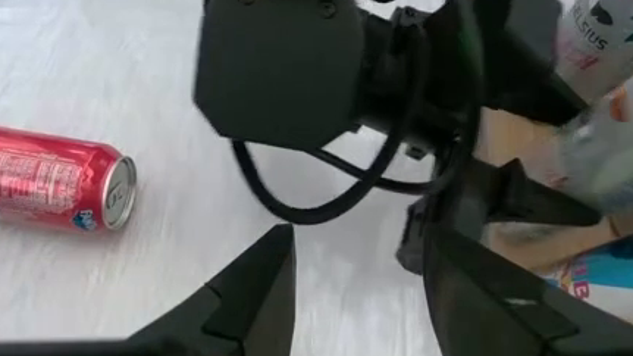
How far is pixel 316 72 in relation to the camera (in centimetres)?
17.0

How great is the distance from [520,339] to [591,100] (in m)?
0.31

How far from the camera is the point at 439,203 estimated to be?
0.24 metres

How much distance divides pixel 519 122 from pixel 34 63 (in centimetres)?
41.0

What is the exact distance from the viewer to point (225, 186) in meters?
0.40

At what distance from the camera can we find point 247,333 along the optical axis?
61 millimetres

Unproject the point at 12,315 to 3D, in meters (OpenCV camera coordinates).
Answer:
(-0.223, 0.101, 0.346)

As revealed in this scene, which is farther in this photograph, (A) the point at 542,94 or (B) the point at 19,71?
(B) the point at 19,71

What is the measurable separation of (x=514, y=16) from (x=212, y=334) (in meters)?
0.19

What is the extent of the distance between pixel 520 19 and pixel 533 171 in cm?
11.8

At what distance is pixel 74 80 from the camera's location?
41.2 cm

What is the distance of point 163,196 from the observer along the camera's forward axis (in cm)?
38.9

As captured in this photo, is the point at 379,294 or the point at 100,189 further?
the point at 379,294

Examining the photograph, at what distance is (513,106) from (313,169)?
165 mm

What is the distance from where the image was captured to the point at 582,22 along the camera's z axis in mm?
289

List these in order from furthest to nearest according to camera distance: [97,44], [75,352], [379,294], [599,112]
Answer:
1. [97,44]
2. [379,294]
3. [599,112]
4. [75,352]

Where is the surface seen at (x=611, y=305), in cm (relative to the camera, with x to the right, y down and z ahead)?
(14.4, 6.2, 23.2)

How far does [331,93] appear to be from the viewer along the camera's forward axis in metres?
0.17

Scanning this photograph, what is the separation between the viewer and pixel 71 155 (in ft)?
1.04

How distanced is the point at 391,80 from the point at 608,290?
5.85 inches

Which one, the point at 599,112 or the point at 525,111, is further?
the point at 525,111

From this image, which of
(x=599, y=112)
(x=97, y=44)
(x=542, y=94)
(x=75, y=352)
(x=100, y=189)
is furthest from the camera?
(x=97, y=44)

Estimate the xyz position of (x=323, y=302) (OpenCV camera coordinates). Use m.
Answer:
(0.005, 0.095, 0.367)
